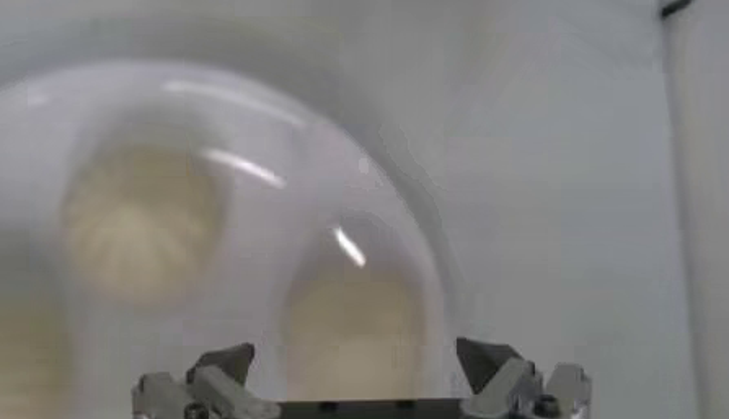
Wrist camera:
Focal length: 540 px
depth of the point at [485, 39]
Answer in cm.
38.0 cm
In three-dimensional space, how far apart are the point at [354, 33] and the baozi near [353, 320], in cm?
18.4 cm
farther from camera: the point at [106, 292] than the point at [656, 0]? Answer yes or no.
no
